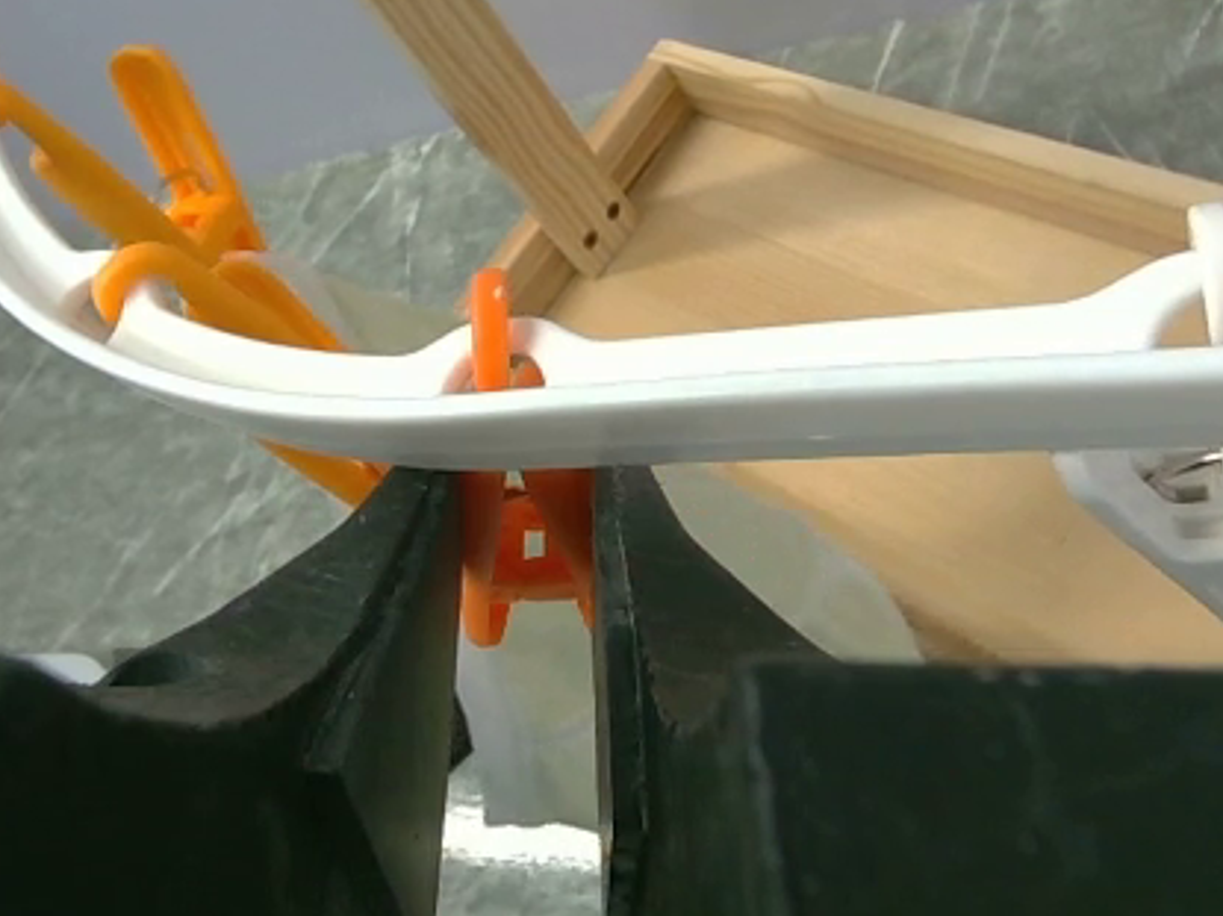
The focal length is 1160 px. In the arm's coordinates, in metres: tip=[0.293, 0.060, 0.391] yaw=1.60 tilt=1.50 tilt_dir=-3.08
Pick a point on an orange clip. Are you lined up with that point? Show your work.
Orange clip: at (552, 511)
Spot straight below the gripper: (1041, 892)
Error right in the image ≈ 0.009 m (measured parallel to the ground, though from here the point appears left of the landing spot)
Error up in the image ≈ -0.013 m (measured parallel to the ground, though from here the point appears above the landing spot)
Image right, in the arm's axes = (cos(yaw), sin(yaw)) = (cos(1.60), sin(1.60)) = (-0.029, 1.000)
Image up, in the arm's axes = (-sin(yaw), cos(yaw)) = (-1.000, -0.029)
Move = error right × image right + error up × image up = 0.009 × (-0.029, 1.000) + (-0.013) × (-1.000, -0.029) = (0.013, 0.009) m
Goal = tip + move = (0.293, 0.060) + (0.013, 0.009) = (0.306, 0.069) m
Distance to move = √(0.013² + 0.009²) = 0.016 m
Lined up (within 0.02 m)? 0.016 < 0.02, so yes
